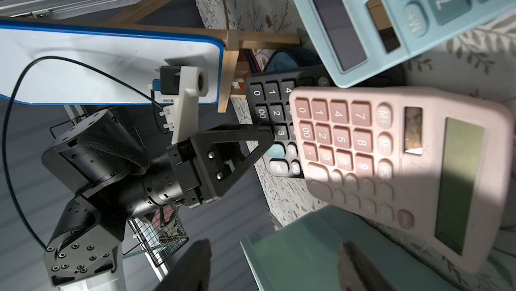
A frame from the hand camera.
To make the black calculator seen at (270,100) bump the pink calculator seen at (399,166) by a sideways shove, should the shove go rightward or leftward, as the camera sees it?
rightward

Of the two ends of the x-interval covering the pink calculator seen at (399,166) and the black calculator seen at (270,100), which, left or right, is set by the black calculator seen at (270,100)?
left

